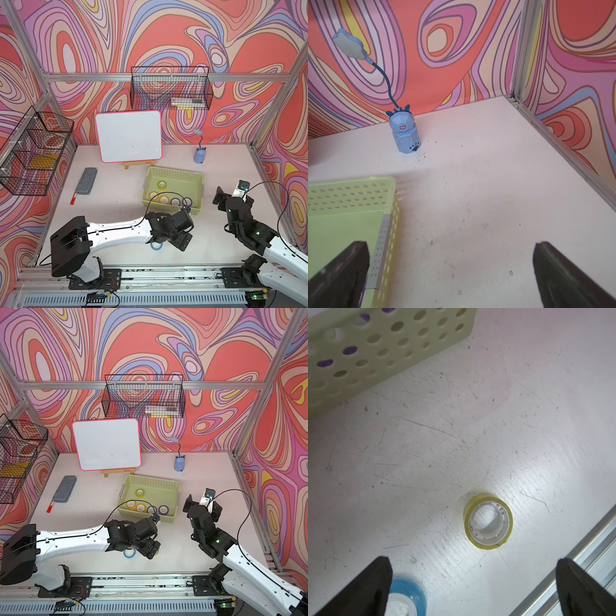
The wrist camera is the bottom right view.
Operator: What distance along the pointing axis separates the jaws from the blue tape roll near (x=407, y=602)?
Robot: ~0.029 meters
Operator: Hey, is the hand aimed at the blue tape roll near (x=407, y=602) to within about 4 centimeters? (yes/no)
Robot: No
